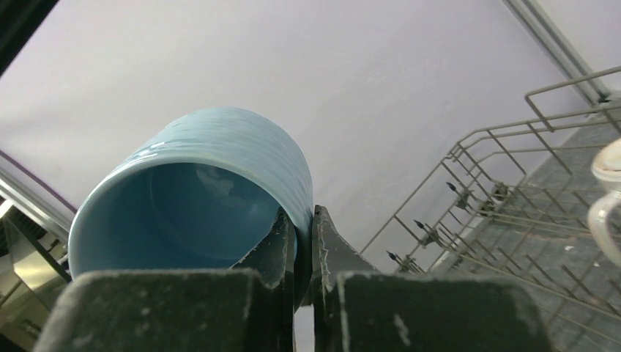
Which is closer to the camera if you compare point column 369, row 259 and point column 562, row 288?
point column 562, row 288

What's the camera depth reading for point column 479, row 134, in millimetres?
696

What's the as-the-crow-flies distance from point column 562, row 288 to point column 454, row 30, in millimetres?
514

How far is point column 454, row 30 from where the picture was taken, in millimetres?
657

Determine whether point column 15, row 159 is located at a distance greater than 1400 millimeters from the camera.
nope

Give the 3D distance separating point column 48, row 218 and point column 369, row 259. I need it in millimetres.
719

What's the depth to point column 73, row 66, in millimetres?
647

Please compute the straight-line distance between point column 73, row 66 and point column 479, row 134. I need it in millimetres.
874

